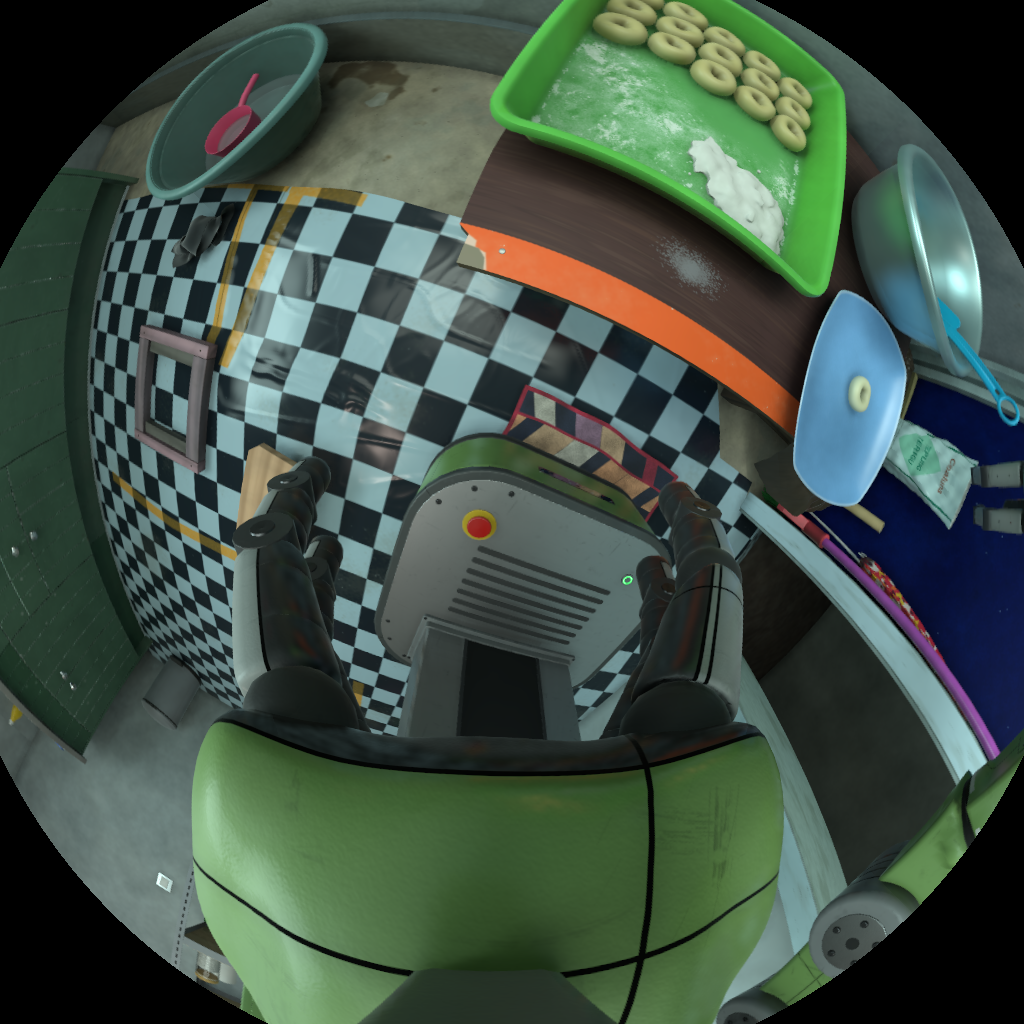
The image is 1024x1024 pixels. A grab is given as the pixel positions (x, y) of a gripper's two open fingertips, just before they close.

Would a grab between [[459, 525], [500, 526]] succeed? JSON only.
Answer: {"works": true}

